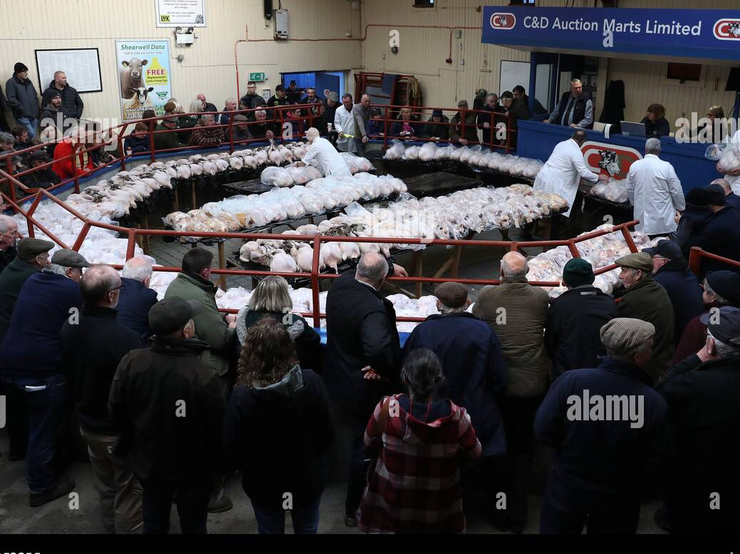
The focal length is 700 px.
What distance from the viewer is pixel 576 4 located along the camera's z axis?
582 inches

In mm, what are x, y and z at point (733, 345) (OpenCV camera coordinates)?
(1698, 323, 3212)

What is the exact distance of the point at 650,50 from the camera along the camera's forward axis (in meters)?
10.8

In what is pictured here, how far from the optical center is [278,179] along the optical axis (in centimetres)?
1168

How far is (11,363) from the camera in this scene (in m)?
4.68

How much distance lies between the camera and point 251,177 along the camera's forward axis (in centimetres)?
1339

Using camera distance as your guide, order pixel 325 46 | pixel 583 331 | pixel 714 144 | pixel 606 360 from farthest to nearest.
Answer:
1. pixel 325 46
2. pixel 714 144
3. pixel 583 331
4. pixel 606 360

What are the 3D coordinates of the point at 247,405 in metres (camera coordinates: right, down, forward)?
(-0.57, 0.60, 3.30)

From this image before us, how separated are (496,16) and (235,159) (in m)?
5.74

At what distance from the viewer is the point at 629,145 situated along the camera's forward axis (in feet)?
37.9

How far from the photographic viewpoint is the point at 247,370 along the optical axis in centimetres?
327

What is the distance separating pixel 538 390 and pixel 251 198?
650 cm

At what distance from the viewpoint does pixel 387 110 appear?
594 inches

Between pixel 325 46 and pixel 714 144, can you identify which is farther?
pixel 325 46

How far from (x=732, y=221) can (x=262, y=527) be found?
5.37 meters

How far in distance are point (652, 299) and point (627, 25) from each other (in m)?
8.05

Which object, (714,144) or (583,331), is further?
(714,144)

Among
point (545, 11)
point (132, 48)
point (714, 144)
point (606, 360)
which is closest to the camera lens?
point (606, 360)

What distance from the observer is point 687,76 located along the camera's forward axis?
42.3 feet

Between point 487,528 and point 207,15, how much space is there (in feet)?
52.9

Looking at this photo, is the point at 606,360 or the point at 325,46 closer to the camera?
the point at 606,360

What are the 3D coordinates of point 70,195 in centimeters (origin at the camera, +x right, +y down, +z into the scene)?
(-459, -126, 1085)

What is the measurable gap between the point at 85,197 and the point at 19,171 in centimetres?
105
